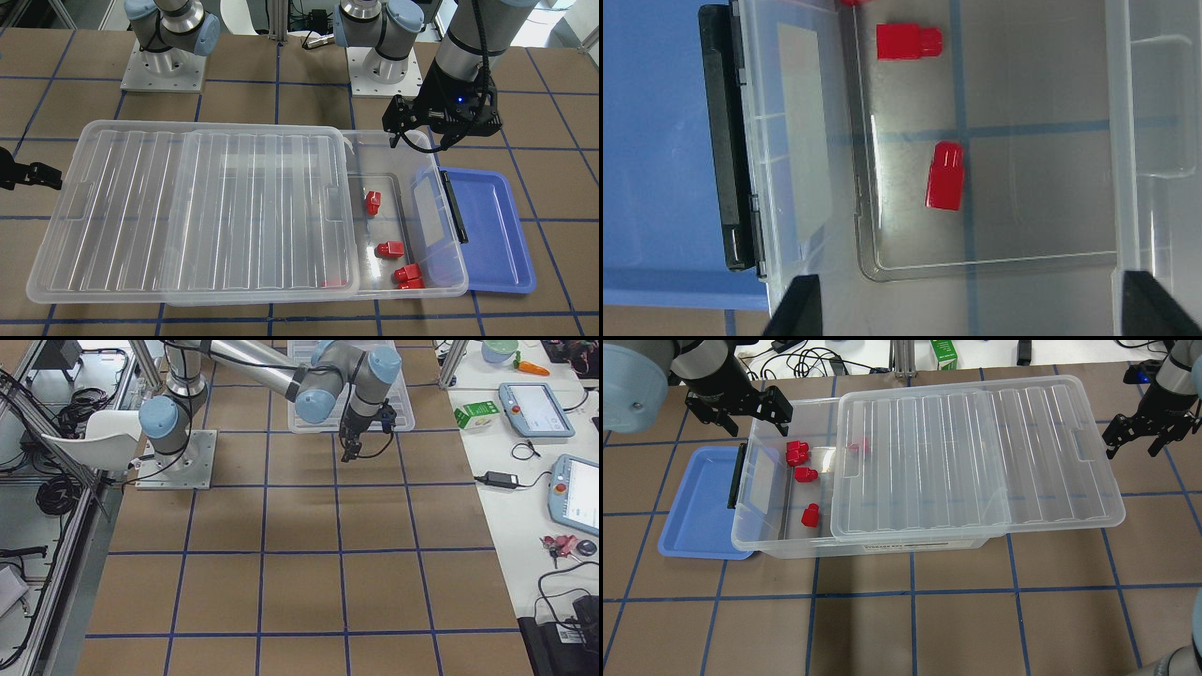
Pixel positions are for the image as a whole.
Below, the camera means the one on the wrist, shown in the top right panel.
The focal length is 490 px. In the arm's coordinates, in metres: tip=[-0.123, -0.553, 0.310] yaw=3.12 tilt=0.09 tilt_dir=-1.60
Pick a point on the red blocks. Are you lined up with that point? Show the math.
Red blocks: at (945, 174)
Going straight down, the gripper lands at: (947, 163)
Error right in the picture ≈ -0.002 m
Error up in the picture ≈ -0.010 m
Picture right, in the arm's axes = (cos(yaw), sin(yaw)) = (cos(3.12), sin(3.12)) = (-1.000, 0.022)
Picture up, in the arm's axes = (-sin(yaw), cos(yaw)) = (-0.022, -1.000)
Move = error right * picture right + error up * picture up = -0.002 * (-1.000, 0.022) + (-0.010) * (-0.022, -1.000) = (0.002, 0.010) m
Goal = tip + move = (-0.123, -0.553) + (0.002, 0.010) = (-0.121, -0.543) m
Distance to move = sqrt(0.002^2 + 0.010^2) = 0.010 m
Lined up (within 0.02 m)? 0.010 < 0.02, so yes
